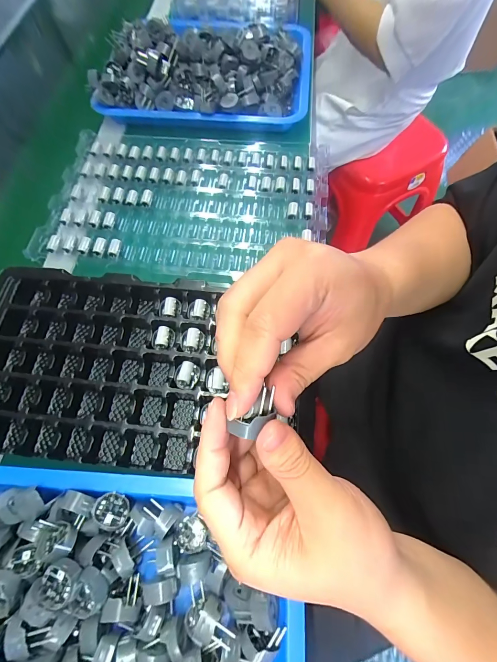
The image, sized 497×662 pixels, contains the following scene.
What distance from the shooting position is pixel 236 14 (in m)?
0.560

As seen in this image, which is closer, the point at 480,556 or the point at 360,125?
the point at 480,556

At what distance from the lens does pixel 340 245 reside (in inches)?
37.42

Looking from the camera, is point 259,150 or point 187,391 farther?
point 259,150

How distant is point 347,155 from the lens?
76.3 cm

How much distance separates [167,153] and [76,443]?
406mm

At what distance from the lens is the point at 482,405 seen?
0.259 meters

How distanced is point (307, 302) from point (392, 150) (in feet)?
2.810

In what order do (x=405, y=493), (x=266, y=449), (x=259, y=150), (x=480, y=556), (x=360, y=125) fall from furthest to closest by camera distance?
1. (x=360, y=125)
2. (x=259, y=150)
3. (x=405, y=493)
4. (x=480, y=556)
5. (x=266, y=449)

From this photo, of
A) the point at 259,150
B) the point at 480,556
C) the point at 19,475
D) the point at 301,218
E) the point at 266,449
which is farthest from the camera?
the point at 259,150

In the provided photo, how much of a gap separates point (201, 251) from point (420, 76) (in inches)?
22.59

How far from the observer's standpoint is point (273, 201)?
0.404 m

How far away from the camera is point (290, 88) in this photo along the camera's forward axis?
469mm

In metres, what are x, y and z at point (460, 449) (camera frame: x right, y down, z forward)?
(0.186, 0.104, 0.266)

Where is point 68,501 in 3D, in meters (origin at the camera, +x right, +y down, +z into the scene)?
(-0.150, 0.141, 0.251)

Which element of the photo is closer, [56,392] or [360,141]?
[56,392]

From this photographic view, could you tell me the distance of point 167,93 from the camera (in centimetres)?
44.7

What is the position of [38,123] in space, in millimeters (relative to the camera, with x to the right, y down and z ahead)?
(-847, -838, 1221)

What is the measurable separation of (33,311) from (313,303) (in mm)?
325

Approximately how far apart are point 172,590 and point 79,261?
348mm

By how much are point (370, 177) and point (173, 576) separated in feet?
2.916

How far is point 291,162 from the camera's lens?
1.395ft

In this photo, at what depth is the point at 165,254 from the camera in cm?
38.0
